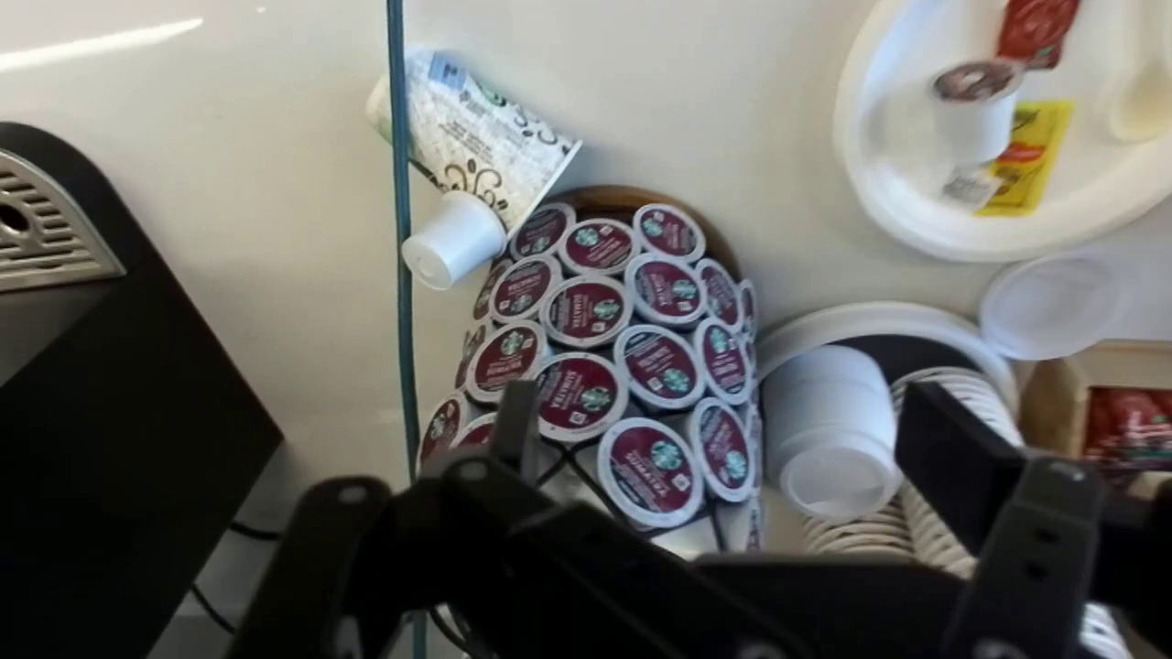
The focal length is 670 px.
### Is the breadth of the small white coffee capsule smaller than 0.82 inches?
No

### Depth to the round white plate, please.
Roughly 16.7 inches

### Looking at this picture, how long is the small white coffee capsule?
Roughly 2.3 inches

